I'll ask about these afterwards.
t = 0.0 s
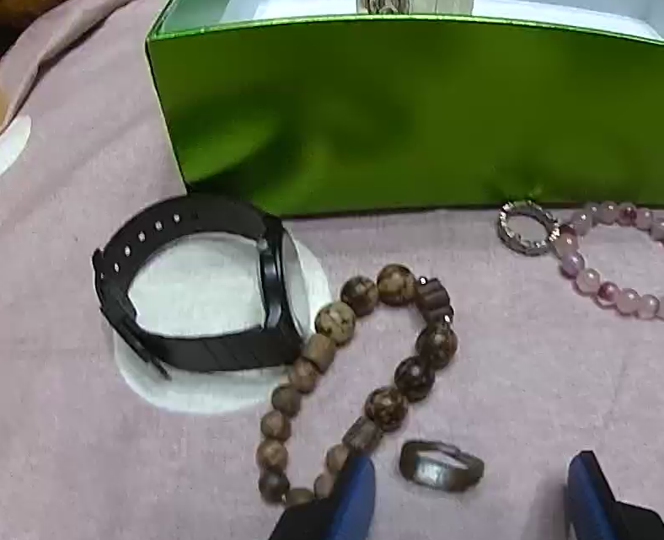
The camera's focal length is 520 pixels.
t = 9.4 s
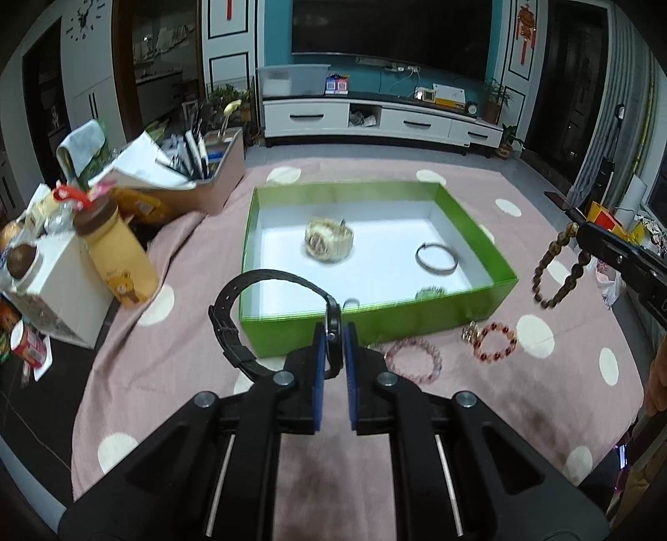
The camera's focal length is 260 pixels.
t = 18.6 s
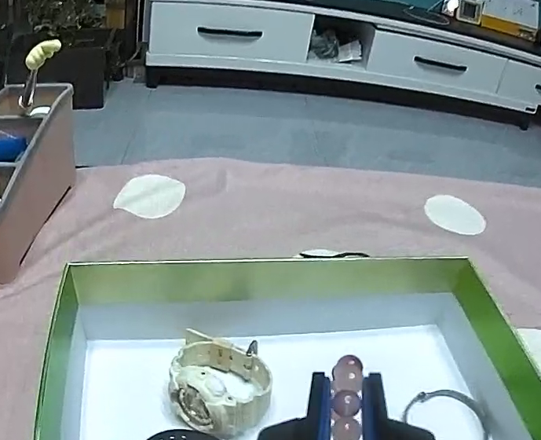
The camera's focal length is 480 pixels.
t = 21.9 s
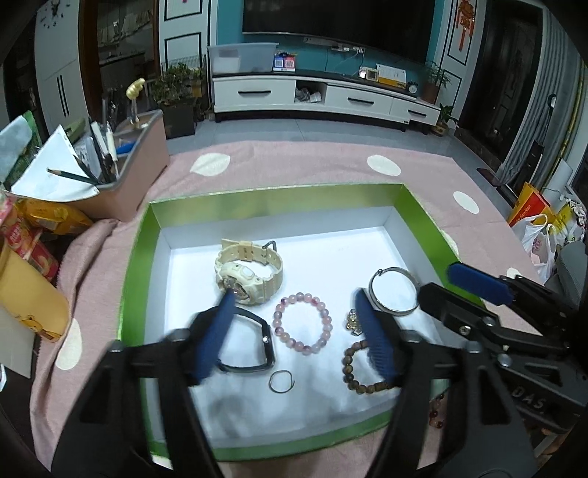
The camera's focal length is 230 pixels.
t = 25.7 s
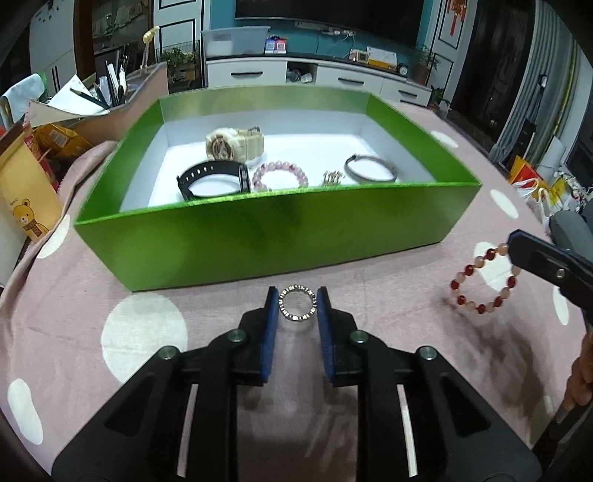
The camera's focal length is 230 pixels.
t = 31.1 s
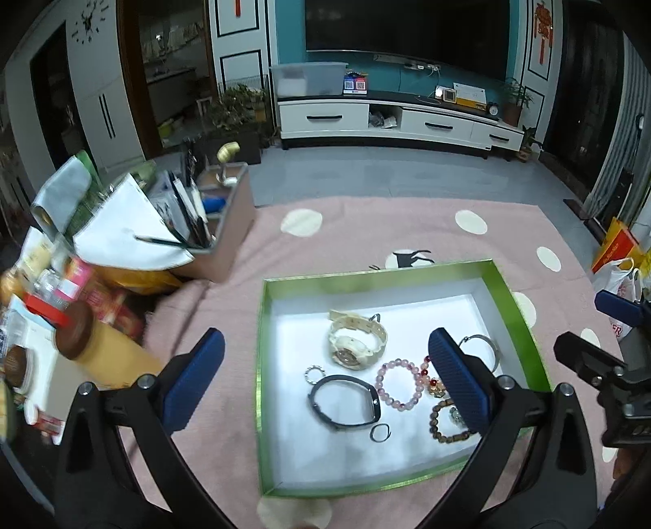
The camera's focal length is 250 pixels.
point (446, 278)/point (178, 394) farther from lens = point (446, 278)
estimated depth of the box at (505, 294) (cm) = 24
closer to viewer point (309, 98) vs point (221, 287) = point (221, 287)
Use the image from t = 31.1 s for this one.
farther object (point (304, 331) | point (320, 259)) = point (320, 259)
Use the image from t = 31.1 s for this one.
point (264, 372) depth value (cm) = 20
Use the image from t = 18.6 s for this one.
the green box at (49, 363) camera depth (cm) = 22
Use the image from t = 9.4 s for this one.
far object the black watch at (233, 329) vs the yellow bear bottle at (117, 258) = yellow bear bottle
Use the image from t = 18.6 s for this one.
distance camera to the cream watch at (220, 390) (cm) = 25
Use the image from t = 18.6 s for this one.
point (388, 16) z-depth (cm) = 168
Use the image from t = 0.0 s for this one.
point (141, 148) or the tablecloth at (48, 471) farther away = point (141, 148)
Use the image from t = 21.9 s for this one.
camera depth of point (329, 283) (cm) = 22
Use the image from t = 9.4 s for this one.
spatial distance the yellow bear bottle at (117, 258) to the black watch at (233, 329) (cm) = 22
